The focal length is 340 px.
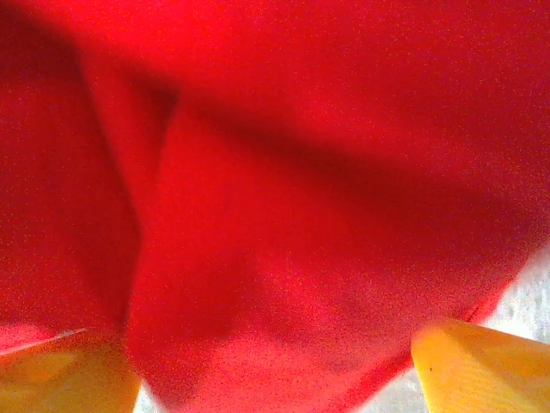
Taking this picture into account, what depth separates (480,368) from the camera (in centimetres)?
6.5

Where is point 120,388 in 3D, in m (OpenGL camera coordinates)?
(-0.038, -0.044, -0.080)

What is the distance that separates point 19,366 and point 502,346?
0.102 m

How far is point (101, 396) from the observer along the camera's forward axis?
72 millimetres

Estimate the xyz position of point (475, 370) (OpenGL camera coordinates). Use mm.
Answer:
(40, -33, -67)

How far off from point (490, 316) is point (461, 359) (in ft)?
0.176

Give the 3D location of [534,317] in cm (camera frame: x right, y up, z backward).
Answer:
(8.5, -3.6, -11.0)

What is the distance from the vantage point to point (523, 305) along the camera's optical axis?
0.110 metres

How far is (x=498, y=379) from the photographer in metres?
0.060

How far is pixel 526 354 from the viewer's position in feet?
0.232

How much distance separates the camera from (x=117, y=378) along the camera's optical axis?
0.258 feet

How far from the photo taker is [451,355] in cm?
7.5

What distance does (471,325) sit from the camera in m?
0.082

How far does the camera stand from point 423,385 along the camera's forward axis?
9.0 cm

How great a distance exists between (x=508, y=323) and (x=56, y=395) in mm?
129

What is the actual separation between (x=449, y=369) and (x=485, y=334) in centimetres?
1.2
